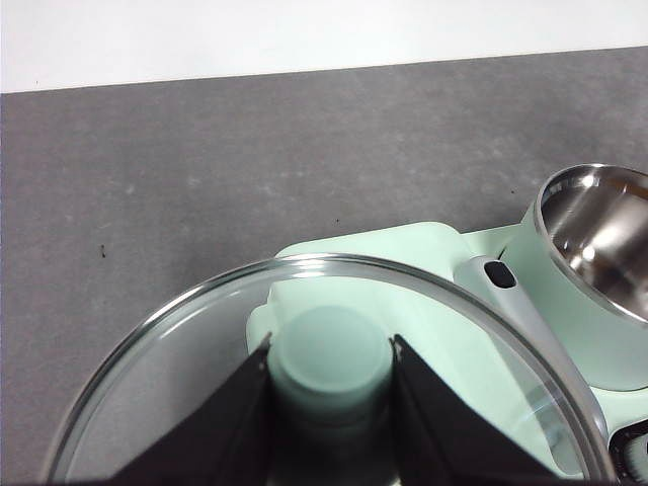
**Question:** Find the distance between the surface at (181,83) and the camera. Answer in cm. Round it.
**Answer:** About 62 centimetres.

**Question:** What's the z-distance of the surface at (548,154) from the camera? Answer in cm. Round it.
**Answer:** Somewhere near 61 centimetres.

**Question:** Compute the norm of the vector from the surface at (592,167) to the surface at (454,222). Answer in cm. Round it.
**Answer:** Around 16 centimetres.

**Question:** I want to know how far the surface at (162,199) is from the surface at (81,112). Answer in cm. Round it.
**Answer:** About 18 centimetres, straight-line.

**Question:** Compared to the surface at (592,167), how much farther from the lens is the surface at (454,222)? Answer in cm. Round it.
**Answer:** About 14 centimetres.

